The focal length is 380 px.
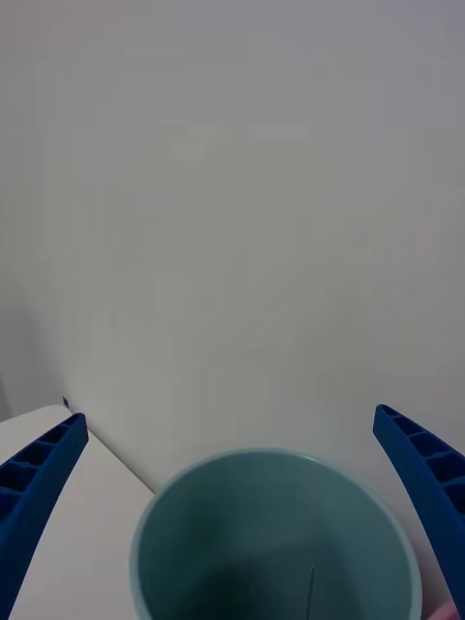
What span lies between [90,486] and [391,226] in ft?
1.78

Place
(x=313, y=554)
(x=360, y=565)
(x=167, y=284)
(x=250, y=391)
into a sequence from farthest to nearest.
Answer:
(x=167, y=284) → (x=250, y=391) → (x=313, y=554) → (x=360, y=565)

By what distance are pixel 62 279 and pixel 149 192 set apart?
1.081 feet

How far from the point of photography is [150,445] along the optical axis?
0.55 m

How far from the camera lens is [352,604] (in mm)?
274

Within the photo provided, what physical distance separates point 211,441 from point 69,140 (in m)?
0.46

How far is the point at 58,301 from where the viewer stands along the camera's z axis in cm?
70.3

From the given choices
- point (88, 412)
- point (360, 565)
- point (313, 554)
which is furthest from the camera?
point (88, 412)

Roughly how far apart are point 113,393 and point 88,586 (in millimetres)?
258

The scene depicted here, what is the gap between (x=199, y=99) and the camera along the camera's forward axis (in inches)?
13.30

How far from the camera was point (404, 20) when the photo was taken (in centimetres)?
21.0

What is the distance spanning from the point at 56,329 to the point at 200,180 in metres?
0.52

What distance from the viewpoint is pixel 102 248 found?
53.1 cm

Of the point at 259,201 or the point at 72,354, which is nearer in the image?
the point at 259,201

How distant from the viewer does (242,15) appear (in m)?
0.29

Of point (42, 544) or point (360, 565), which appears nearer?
point (360, 565)

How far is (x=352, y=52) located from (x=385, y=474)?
285mm

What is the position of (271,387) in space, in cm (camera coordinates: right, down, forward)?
(3.9, 6.7, 34.3)

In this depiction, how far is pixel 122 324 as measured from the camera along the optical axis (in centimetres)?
53.2

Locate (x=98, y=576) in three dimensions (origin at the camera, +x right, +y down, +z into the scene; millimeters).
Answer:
(-148, 301, 428)

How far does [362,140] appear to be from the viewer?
0.24 metres

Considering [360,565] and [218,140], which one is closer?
[360,565]

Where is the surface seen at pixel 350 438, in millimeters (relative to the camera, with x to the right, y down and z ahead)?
(94, 97, 293)
